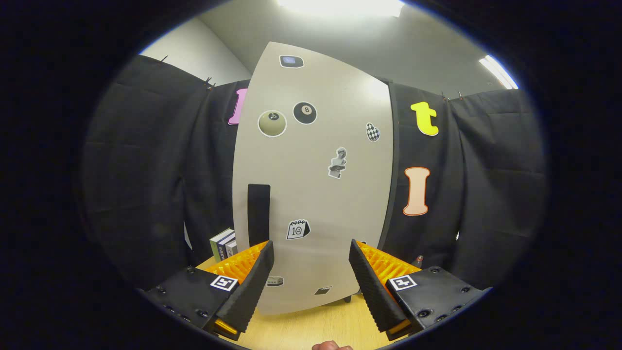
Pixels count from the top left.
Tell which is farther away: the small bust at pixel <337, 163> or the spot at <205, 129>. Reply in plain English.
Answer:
I think the spot at <205, 129>.
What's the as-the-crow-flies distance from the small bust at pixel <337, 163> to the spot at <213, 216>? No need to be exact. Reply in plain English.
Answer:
They're about 931 mm apart.
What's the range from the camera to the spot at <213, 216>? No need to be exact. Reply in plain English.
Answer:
Roughly 839 mm.
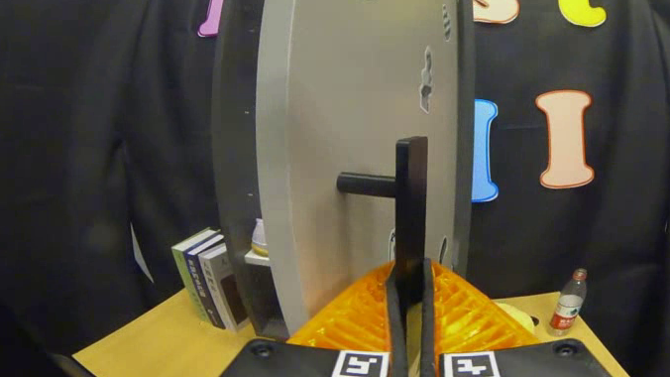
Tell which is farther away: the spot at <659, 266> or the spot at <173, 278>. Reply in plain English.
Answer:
I think the spot at <173, 278>.
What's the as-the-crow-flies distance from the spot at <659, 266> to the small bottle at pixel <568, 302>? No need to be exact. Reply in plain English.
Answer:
They're about 414 mm apart.
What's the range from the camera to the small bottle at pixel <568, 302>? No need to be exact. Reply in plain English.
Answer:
Roughly 581 mm.
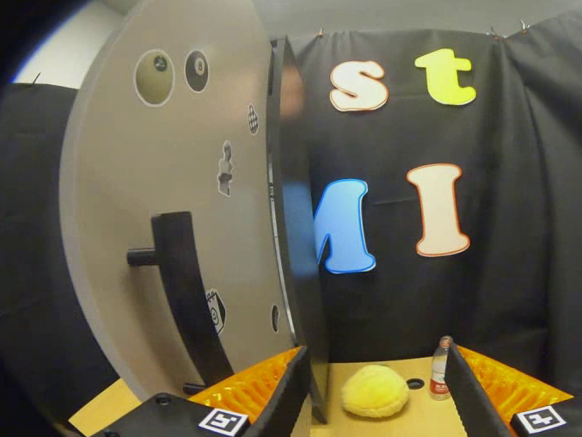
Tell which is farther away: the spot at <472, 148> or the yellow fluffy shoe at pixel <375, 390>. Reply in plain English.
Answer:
I think the spot at <472, 148>.
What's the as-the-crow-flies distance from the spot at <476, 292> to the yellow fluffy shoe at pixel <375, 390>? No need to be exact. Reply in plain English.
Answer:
They're about 494 mm apart.
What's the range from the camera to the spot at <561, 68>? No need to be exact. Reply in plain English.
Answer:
Roughly 437 mm.
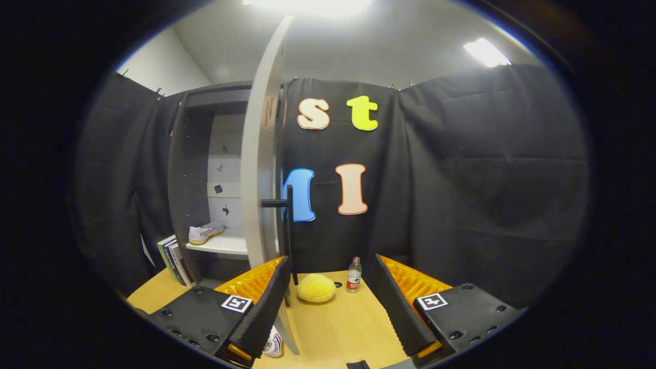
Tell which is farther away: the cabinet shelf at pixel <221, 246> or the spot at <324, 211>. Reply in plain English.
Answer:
I think the spot at <324, 211>.
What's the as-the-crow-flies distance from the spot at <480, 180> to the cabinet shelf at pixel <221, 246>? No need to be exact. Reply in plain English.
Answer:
They're about 1011 mm apart.
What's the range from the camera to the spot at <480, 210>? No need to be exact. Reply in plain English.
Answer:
Roughly 507 mm.
